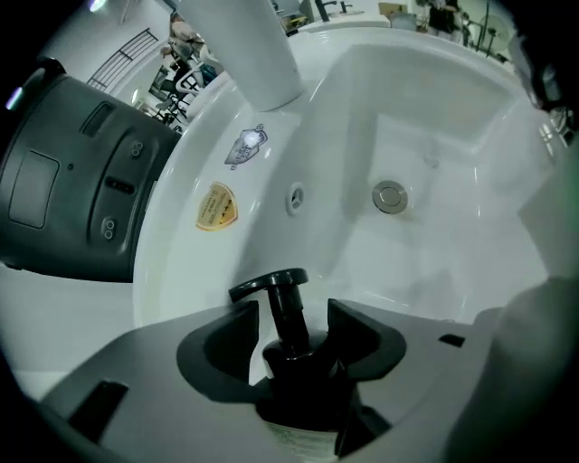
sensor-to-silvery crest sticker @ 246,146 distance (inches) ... 3.7
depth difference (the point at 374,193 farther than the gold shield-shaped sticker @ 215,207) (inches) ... 4.2
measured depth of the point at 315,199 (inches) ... 5.2
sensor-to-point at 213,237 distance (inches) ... 3.5
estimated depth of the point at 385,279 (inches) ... 6.5
